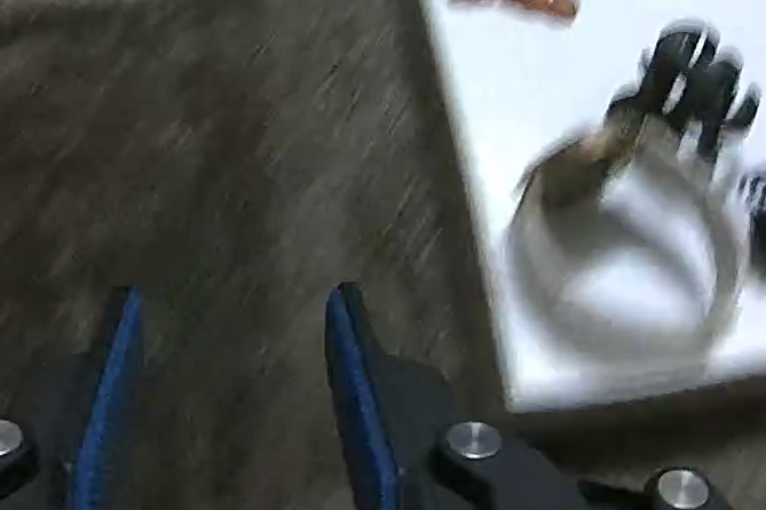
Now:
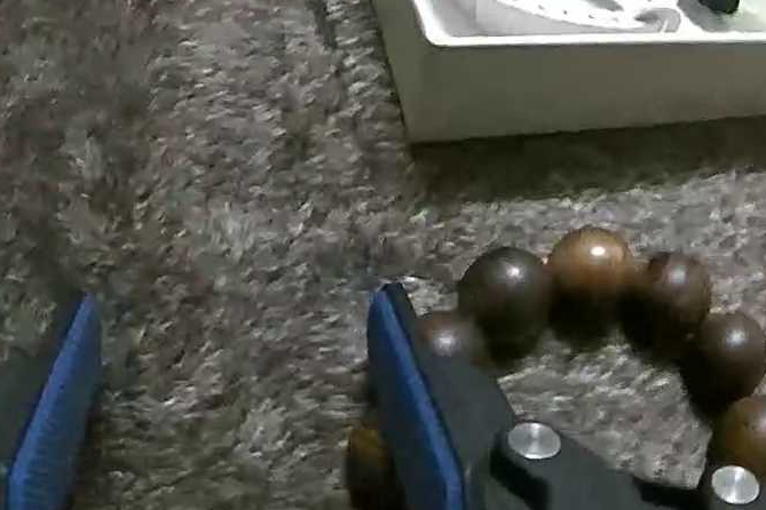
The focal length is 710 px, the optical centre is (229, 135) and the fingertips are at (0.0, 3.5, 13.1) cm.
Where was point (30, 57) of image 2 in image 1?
[136, 318]
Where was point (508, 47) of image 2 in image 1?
[584, 389]
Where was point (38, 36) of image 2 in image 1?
[145, 295]
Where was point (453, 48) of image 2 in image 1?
[537, 391]
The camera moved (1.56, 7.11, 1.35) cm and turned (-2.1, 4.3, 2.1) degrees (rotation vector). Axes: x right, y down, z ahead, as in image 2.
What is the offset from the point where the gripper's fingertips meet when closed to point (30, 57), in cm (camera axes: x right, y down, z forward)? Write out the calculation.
Same point in image 1: (136, 318)
Lens distortion: small
Without the rotation = (136, 318) rotated by (2.1, -4.3, -2.1) degrees = (89, 297)
Parallax in y = 297 - 57 = 240 px
Pixels from centre = 297 - 135 = 162 px
Depth = (focal length * move down - pixels from centre * move ahead) / parallax = (710 * 7.11 - 162 * 1.35) / 240 = (5048.1 - 218.7) / 240 = 4829.4 / 240 = 20.1 cm
Right of the camera ≈ -5.8 cm
Down from the camera ≈ -2.3 cm
Offset = (right, down, depth) - fingertips = (-5.8, -2.3, 20.1) - (0.0, 3.5, 13.1) = (-5.8, -5.8, 7.0) cm
Would the fingertips close on that exact spot? no
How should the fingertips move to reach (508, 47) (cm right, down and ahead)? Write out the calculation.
Same point in image 1: (584, 389)
Lens distortion: too large to triangulate
Depth by eye ≈ 13.8 cm
Right of the camera ≈ 5.8 cm
Down from the camera ≈ -1.8 cm
Offset = (right, down, depth) - fingertips = (5.8, -1.8, 13.8) - (0.0, 3.5, 13.1) = (5.8, -5.3, 0.7) cm
Would the fingertips close on that exact spot? no
